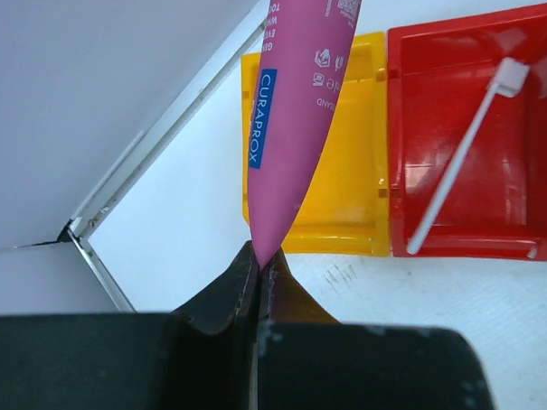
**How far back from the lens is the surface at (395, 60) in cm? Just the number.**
26.1

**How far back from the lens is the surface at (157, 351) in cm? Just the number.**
3.2

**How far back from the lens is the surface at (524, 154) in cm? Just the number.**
29.7

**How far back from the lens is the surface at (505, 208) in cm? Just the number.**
30.4

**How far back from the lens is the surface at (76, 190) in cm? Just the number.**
45.2

